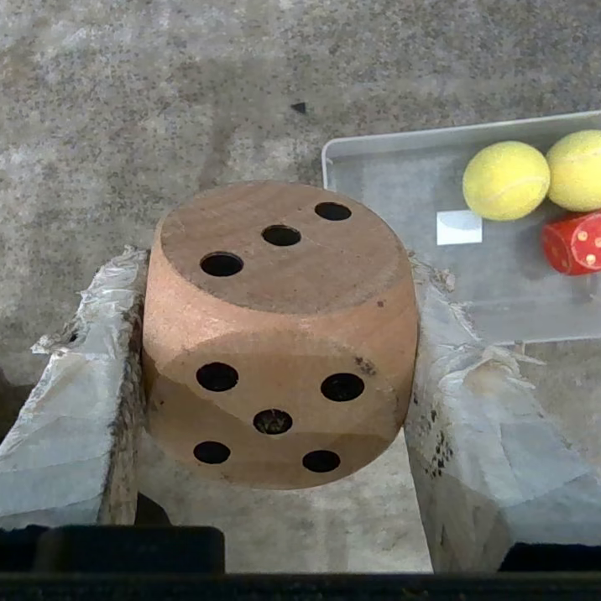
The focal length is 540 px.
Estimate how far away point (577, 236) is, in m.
0.443
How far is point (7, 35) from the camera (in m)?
0.494
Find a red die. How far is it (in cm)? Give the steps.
Location: (585, 242)
Edges: (581, 214), (591, 273)
Apparent span = √((591 - 581)² + (273 - 214)²) = 60 px
Actual span ≈ 5.0 cm
Distance = focal length · actual span / apparent span = 540 · 5.0 / 60 = 45.0 cm
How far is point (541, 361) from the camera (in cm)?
49.0
